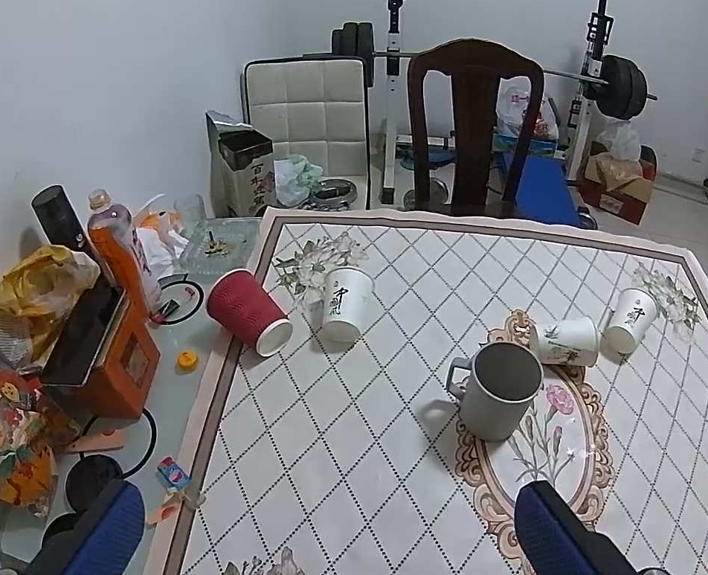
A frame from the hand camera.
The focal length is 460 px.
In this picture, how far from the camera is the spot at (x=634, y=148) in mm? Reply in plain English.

That's 1945 mm.

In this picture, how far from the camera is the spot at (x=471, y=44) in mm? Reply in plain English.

That's 1159 mm.

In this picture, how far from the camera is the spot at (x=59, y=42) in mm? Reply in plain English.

That's 539 mm.

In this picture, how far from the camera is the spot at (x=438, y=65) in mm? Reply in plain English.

That's 1197 mm.

